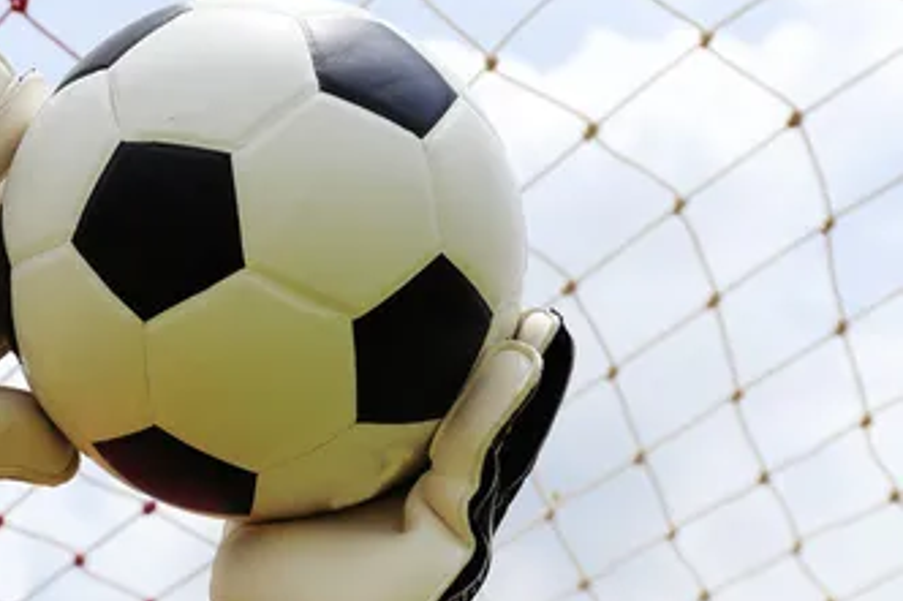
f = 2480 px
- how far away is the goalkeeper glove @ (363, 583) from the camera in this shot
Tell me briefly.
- 1024 mm, roughly.
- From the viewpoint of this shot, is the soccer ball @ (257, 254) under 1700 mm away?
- yep
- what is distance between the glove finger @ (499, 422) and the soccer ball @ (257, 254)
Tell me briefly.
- Estimated: 123 mm.
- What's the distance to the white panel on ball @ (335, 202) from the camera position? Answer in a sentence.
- It's about 1024 mm away.
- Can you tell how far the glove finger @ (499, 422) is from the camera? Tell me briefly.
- Roughly 1026 mm.
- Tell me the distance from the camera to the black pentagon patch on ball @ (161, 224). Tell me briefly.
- About 1029 mm from the camera.
